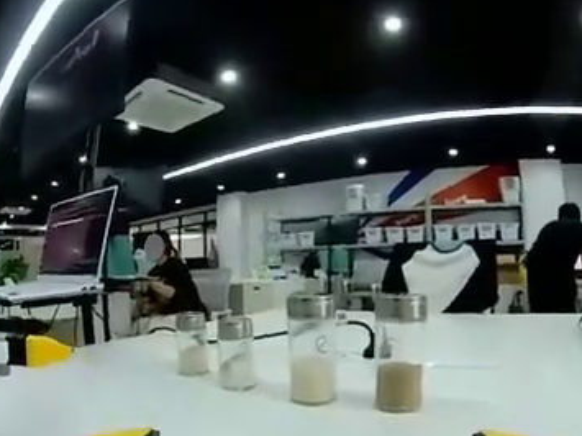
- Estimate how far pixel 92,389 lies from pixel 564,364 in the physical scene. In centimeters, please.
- 68.7 cm
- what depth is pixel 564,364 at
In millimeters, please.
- 370 mm
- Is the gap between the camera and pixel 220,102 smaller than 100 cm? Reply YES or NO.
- NO
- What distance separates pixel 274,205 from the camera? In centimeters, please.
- 589.6 cm
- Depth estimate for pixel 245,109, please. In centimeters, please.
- 409.5 cm
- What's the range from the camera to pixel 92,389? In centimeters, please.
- 36.2 cm
